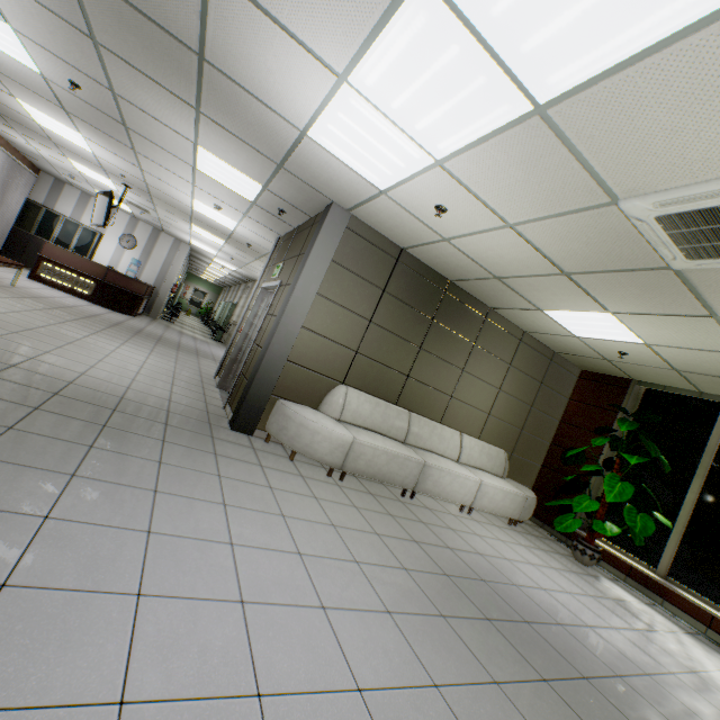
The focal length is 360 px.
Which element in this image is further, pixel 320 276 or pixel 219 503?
pixel 320 276

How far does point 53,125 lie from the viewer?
679 cm

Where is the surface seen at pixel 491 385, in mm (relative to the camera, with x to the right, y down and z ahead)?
(2392, 462, 6570)

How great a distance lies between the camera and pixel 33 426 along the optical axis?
2695 mm

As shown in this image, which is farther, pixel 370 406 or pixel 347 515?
pixel 370 406

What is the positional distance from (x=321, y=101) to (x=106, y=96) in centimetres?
357

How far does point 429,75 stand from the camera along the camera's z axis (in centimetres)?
233

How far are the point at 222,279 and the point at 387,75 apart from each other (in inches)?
920

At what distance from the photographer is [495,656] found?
2.38 metres

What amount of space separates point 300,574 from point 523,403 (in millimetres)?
5911

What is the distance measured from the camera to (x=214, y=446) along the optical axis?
153 inches

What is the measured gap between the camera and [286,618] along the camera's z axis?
6.31 ft

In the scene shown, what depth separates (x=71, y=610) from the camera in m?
1.47

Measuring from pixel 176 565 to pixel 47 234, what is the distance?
49.8 ft

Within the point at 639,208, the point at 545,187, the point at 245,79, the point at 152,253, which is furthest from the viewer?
the point at 152,253

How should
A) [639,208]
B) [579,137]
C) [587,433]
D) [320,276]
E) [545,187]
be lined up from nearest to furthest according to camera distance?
[579,137] < [639,208] < [545,187] < [320,276] < [587,433]

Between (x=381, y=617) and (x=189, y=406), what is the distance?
3721mm

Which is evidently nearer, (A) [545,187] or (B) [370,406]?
(A) [545,187]

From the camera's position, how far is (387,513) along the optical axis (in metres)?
4.14

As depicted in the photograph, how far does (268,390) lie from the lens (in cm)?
480

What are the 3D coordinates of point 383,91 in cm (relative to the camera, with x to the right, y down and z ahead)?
(17, -195, 261)

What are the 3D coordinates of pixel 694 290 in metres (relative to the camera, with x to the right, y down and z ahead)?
(3.11, -0.64, 3.35)

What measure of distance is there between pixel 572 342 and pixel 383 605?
5.49m
